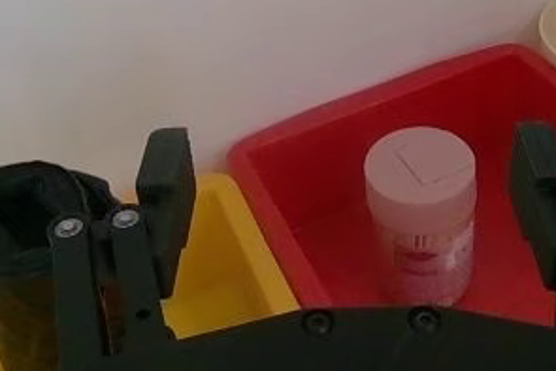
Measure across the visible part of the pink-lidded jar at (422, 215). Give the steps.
True size ≈ 4.7 cm
Edges: (372, 215), (475, 215)
Size in the image = 475 − 372 = 103 px
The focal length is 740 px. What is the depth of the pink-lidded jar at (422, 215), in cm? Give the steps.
Depth = focal length × true size ÷ size in the image = 740 × 4.7 ÷ 103 = 33.8 cm
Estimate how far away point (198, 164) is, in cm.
37.4
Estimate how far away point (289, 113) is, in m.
0.387
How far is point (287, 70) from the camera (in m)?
0.372
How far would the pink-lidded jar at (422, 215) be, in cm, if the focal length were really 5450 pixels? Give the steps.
Depth = focal length × true size ÷ size in the image = 5450 × 4.7 ÷ 103 = 248.7 cm
